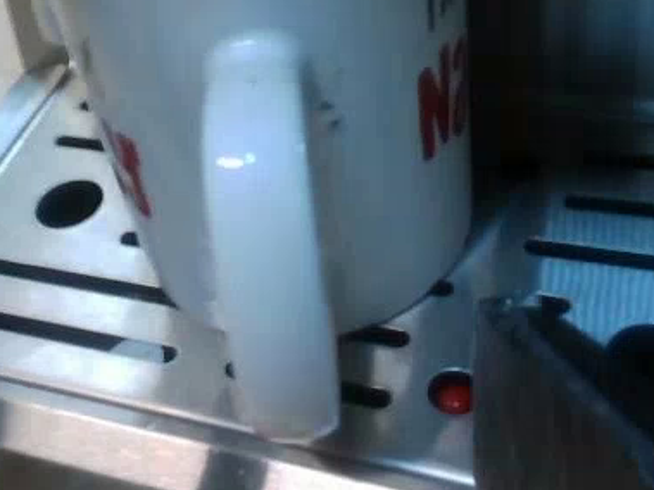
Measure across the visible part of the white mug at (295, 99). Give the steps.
Actual span ≈ 7.3 cm
Endpoints: (117, 170), (464, 34)
Span in the image = √((464 − 117)² + (170 − 34)²) = 373 px
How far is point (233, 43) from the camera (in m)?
0.171
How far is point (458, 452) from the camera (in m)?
0.202
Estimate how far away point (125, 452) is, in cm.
22.2
